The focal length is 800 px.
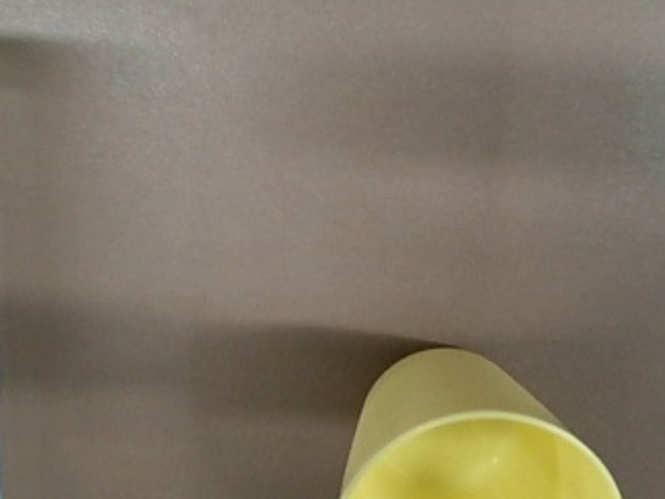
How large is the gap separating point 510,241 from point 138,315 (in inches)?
5.00

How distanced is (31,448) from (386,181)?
6.06 inches

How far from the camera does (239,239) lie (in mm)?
265

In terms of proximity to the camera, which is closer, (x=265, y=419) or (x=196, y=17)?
(x=196, y=17)

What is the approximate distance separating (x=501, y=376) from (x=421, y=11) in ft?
0.384

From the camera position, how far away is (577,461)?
21.5 centimetres

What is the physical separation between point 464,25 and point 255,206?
88mm

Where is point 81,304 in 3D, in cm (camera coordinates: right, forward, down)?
(-8.4, 26.9, 1.9)

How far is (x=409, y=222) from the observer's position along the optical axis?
0.264 m

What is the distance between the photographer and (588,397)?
10.86 inches

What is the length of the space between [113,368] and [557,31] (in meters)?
0.184

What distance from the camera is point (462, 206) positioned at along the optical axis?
263mm

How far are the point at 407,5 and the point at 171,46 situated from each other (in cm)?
7.5

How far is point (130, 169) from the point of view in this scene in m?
0.261

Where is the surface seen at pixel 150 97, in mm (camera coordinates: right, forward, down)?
(-57, 256, -48)

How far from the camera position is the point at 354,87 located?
0.255 metres

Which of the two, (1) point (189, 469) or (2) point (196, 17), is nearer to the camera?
(2) point (196, 17)

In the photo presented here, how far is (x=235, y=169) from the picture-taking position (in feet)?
0.854

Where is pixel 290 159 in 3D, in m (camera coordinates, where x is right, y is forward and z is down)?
(-0.013, 0.260, -0.029)

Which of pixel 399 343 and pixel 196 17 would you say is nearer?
pixel 196 17

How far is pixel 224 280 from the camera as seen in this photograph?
0.268 metres
